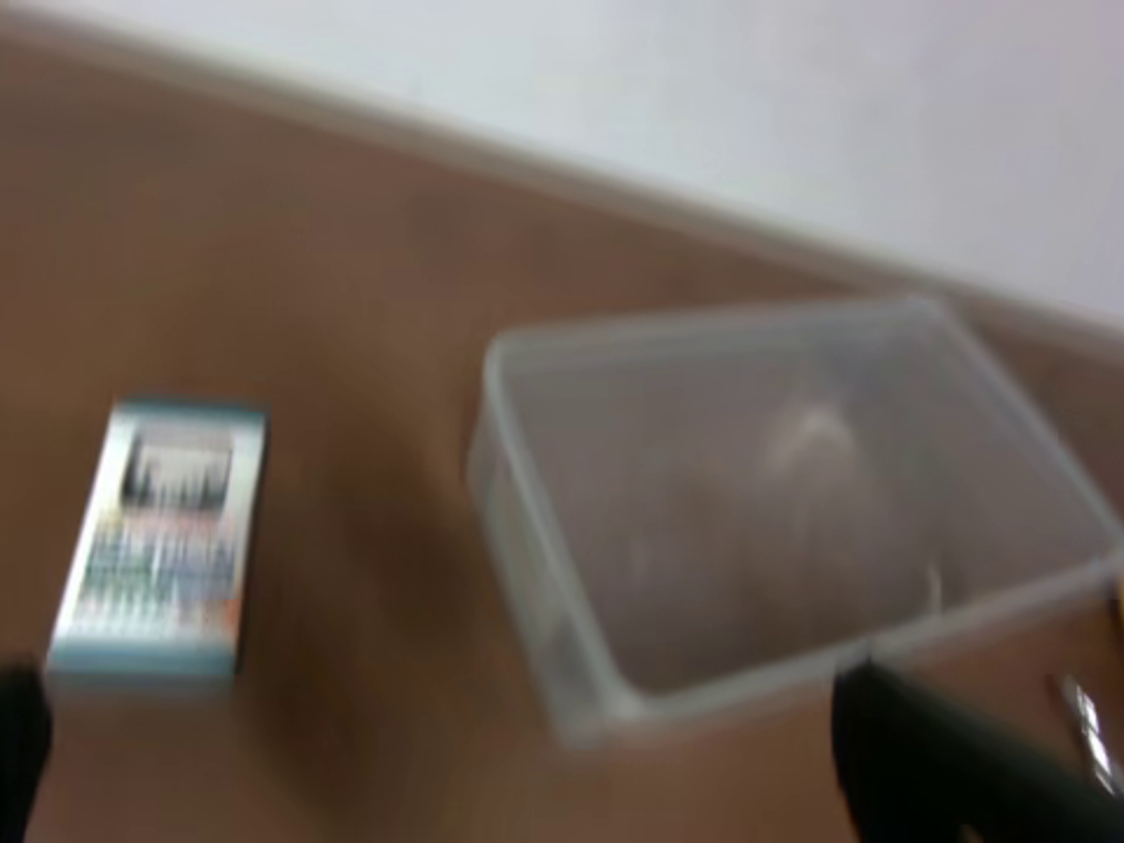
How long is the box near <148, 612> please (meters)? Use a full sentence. The overall length of the box near <148, 612> works out to 0.138 m.
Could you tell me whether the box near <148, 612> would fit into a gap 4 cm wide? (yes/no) no
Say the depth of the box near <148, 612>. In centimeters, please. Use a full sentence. In camera coordinates, the box near <148, 612> has a depth of 33.4 cm.
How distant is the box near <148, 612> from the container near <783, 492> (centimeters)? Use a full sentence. As the crow flies, the container near <783, 492> to the box near <148, 612> is 37.6 cm.
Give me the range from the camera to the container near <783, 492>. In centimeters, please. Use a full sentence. The depth of the container near <783, 492> is 48.5 cm.
